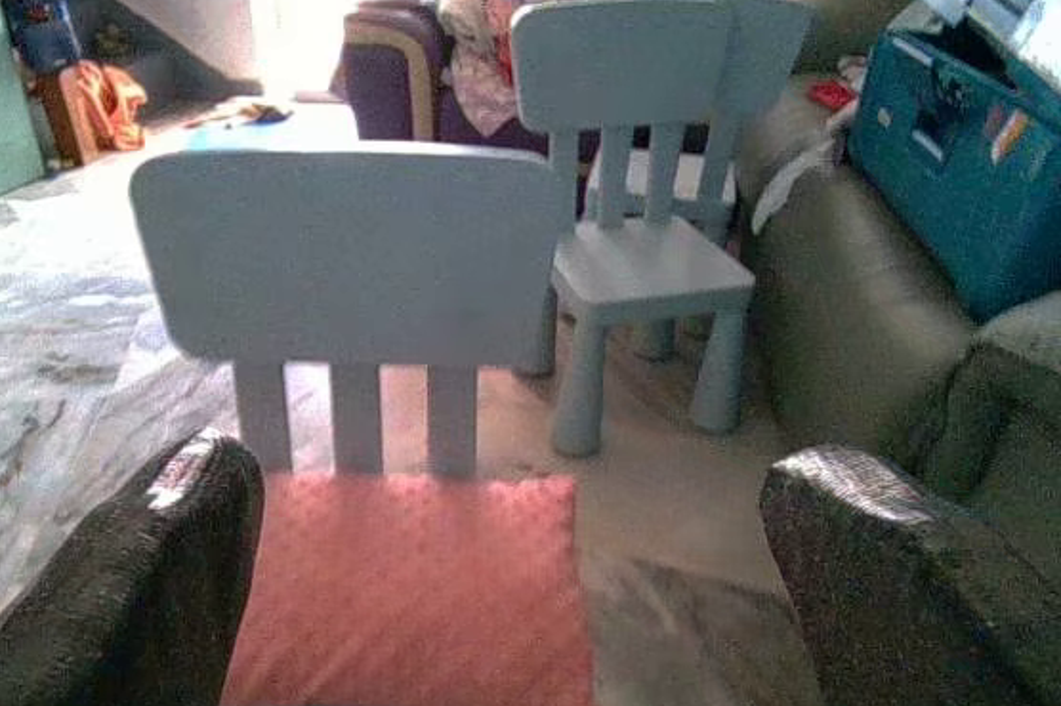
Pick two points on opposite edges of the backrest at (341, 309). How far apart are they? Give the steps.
Actual span ≈ 33.4 cm
Edges: (163, 309), (540, 309)
Apparent span = 540 − 163 = 377 px
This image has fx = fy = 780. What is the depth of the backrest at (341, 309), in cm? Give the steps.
Distance = focal length × actual span ÷ apparent span = 780 × 33.4 ÷ 377 = 69.1 cm
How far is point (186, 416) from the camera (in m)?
1.447
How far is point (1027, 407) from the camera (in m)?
0.628
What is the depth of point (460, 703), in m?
0.556
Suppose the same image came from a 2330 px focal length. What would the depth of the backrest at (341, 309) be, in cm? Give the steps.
Distance = focal length × actual span ÷ apparent span = 2330 × 33.4 ÷ 377 = 206.4 cm
